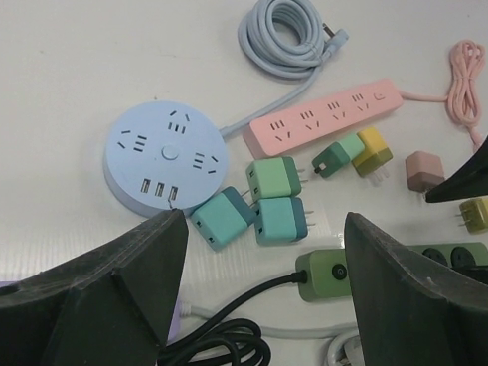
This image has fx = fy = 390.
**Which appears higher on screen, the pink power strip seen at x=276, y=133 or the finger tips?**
the pink power strip seen at x=276, y=133

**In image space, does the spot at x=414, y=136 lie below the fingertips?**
no

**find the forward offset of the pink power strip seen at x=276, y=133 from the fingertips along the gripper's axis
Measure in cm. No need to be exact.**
21

